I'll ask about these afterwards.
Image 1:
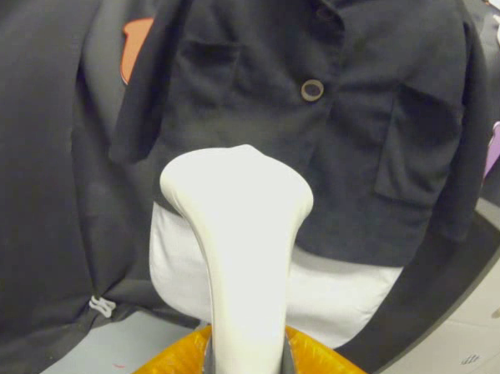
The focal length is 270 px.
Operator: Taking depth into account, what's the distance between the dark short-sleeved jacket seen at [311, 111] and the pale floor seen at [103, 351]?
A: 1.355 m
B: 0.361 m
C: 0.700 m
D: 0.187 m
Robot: A
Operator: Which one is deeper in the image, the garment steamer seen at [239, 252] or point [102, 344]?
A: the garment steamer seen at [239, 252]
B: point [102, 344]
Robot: B
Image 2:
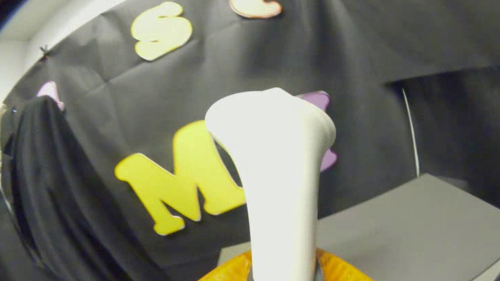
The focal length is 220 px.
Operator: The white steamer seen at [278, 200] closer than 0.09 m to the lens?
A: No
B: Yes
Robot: A
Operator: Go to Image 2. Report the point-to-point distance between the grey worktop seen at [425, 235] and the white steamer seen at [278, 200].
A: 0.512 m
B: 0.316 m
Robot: B
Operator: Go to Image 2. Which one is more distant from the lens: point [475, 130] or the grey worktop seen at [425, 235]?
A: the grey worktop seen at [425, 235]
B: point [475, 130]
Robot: B
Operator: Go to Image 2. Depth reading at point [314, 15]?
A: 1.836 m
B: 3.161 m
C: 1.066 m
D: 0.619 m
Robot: D
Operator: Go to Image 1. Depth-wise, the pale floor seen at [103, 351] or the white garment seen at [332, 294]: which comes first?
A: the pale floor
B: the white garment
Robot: B
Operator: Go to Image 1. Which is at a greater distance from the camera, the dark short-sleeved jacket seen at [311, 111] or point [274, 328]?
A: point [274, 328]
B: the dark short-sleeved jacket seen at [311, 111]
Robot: B
